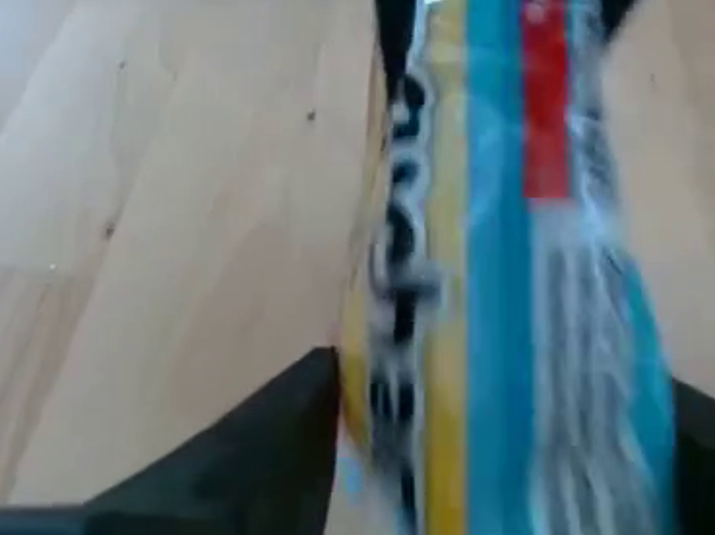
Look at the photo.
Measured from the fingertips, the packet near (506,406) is 41 millimetres away.
